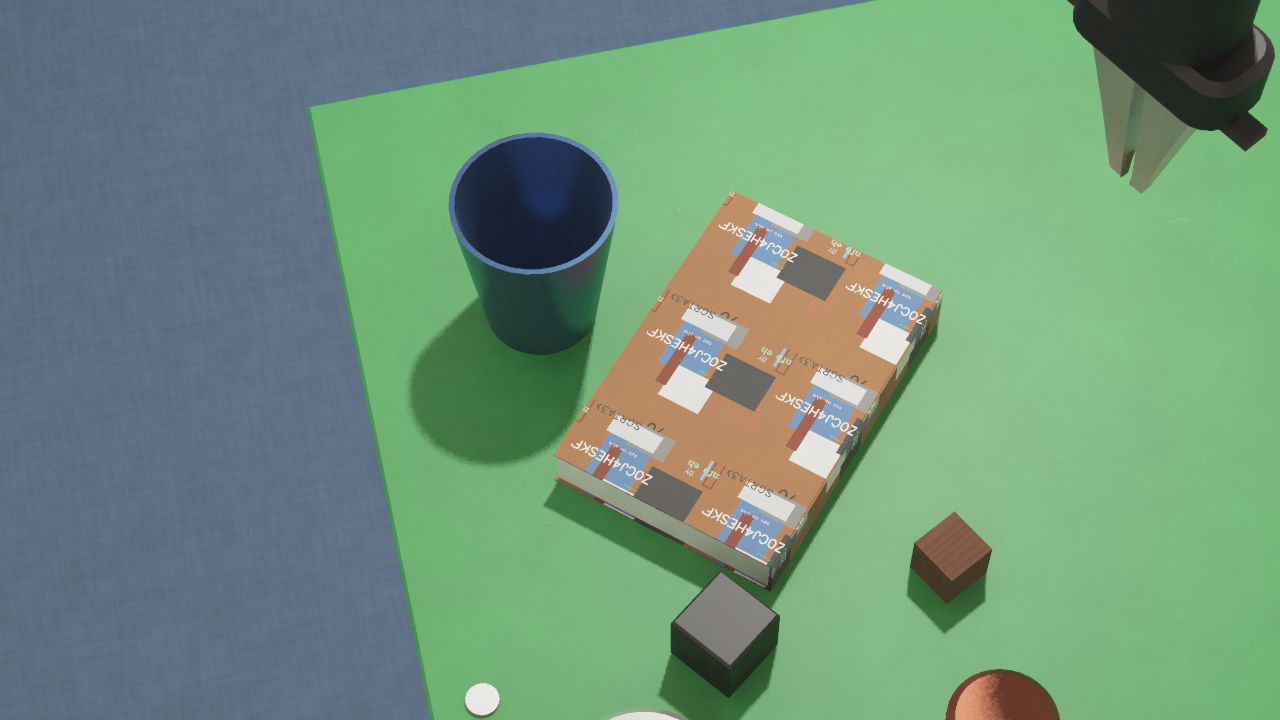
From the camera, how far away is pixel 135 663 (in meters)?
2.168

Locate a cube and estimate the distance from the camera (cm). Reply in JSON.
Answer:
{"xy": [950, 557], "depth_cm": 137.3}

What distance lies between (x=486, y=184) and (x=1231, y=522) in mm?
441

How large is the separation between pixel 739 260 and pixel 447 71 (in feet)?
3.454

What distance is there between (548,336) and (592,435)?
2.73 inches

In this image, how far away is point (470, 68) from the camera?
8.105ft

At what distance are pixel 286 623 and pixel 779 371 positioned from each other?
2.846 feet

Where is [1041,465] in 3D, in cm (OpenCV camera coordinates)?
(21.9, 5.7, 143.2)

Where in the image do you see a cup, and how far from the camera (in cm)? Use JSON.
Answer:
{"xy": [536, 227], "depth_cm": 147.4}

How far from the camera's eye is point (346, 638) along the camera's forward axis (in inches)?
85.74

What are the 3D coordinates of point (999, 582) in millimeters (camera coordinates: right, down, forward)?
(191, 118, 1397)

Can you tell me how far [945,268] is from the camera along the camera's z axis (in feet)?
4.909

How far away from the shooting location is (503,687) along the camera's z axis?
136.9cm

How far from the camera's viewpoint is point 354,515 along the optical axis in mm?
2235

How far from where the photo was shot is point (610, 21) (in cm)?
249.7

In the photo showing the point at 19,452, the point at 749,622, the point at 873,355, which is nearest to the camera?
the point at 749,622

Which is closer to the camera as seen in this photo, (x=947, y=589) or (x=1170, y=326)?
(x=947, y=589)

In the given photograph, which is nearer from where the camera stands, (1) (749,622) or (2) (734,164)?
(1) (749,622)

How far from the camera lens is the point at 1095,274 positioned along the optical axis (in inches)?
58.80
